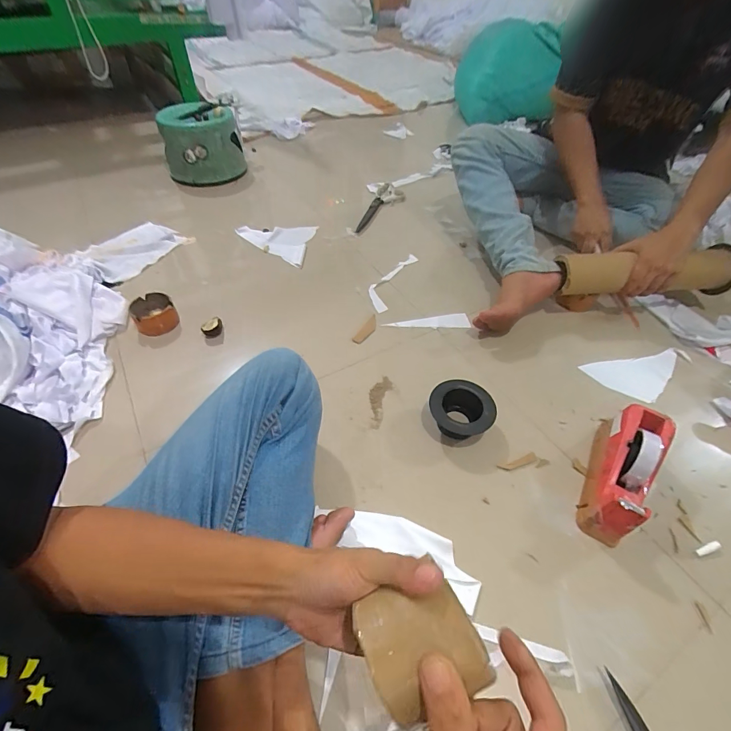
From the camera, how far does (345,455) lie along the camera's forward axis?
2.060 ft

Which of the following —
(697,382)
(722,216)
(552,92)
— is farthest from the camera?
(722,216)

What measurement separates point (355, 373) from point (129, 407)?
16.37 inches

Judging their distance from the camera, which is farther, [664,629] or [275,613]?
[664,629]

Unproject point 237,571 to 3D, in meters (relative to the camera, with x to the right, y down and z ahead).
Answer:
(-0.103, 0.165, 0.305)

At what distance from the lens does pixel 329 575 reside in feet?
0.930

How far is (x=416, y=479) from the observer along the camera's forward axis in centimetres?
60.6

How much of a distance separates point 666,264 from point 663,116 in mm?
450

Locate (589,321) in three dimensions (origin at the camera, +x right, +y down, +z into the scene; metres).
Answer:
(0.516, -0.100, 0.876)

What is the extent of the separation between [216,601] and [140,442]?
429 millimetres

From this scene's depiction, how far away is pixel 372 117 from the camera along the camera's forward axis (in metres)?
2.015

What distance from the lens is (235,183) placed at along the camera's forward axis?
1303mm

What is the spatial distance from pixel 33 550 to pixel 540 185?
1.359 meters

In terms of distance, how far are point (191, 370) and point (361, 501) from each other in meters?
0.425

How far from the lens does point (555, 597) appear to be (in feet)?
1.662

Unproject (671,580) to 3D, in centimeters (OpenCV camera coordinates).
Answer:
(41.9, 29.5, 52.2)

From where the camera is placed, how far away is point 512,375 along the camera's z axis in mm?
755

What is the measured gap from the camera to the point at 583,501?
0.584 m

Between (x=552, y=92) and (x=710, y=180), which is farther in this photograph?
(x=552, y=92)

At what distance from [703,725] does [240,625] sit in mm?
536

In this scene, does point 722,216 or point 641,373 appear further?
point 722,216

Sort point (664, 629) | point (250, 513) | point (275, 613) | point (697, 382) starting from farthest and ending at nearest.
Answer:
point (697, 382)
point (664, 629)
point (250, 513)
point (275, 613)

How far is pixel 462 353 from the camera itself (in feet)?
2.601
